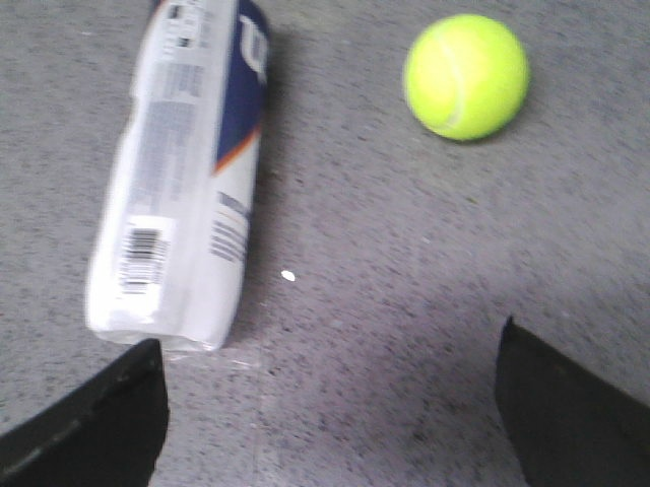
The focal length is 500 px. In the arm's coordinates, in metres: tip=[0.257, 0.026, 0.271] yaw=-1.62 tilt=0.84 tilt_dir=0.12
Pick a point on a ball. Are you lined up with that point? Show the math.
Ball: at (465, 75)
Spot straight below the gripper: (389, 427)
Offset right in the image ≈ 0.059 m
Offset up in the image ≈ 0.164 m
Image right, in the arm's axes = (cos(yaw), sin(yaw)) = (cos(-1.62), sin(-1.62)) = (-0.049, -0.999)
Image up, in the arm's axes = (-sin(yaw), cos(yaw)) = (0.999, -0.049)
Move = offset right × image right + offset up × image up = 0.059 × (-0.049, -0.999) + 0.164 × (0.999, -0.049) = (0.161, -0.067) m
Goal = tip + move = (0.257, 0.026) + (0.161, -0.067) = (0.418, -0.041) m
Distance to move = √(0.161² + (-0.067)²) = 0.174 m
Lined up (within 0.02 m)? 0.174 ≥ 0.02, so no
